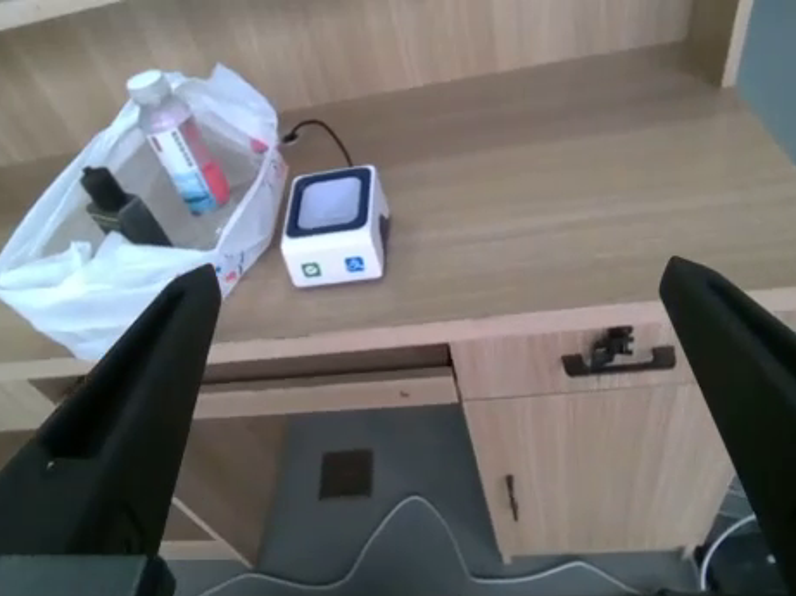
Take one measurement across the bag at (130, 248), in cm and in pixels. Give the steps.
True size ≈ 34.1 cm
Edge pixels: (55, 339), (260, 94)
Size in the image = sqrt((260 - 55)^2 + (339 - 94)^2) = 319 px
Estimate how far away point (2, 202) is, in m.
0.861
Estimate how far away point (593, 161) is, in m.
0.623
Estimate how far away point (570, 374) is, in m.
0.549
